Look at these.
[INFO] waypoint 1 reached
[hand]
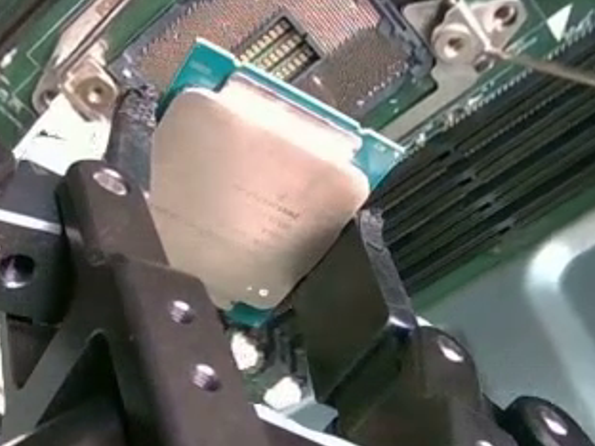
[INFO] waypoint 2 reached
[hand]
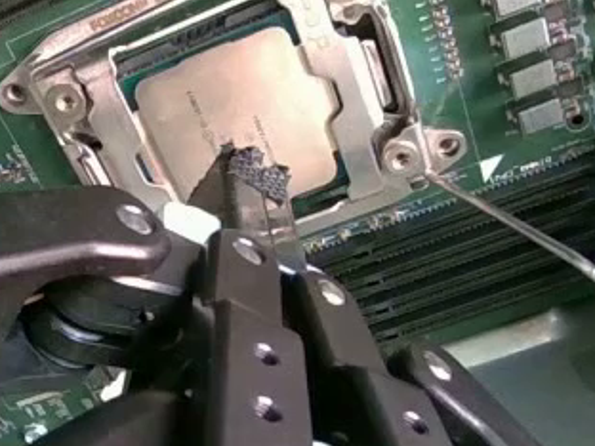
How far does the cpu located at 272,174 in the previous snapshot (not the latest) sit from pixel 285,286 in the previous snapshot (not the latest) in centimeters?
Approximately 2.8 centimetres
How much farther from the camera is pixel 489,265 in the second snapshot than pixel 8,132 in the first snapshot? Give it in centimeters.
3.5 centimetres
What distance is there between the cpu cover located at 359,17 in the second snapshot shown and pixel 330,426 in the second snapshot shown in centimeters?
Approximately 10.7 centimetres
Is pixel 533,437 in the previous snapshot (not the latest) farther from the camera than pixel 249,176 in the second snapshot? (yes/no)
No
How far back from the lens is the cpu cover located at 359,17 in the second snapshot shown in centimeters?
Approximately 17.9 centimetres
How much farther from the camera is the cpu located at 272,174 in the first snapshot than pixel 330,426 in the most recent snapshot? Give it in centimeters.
4.3 centimetres
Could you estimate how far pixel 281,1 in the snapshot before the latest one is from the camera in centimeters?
Approximately 17.3 centimetres
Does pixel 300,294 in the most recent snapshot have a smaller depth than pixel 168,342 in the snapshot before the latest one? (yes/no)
No
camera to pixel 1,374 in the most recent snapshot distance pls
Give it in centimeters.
Approximately 10.3 centimetres
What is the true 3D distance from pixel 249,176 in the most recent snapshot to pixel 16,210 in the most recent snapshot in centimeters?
Approximately 6.2 centimetres
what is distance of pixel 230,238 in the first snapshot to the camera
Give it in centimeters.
Approximately 15.2 centimetres
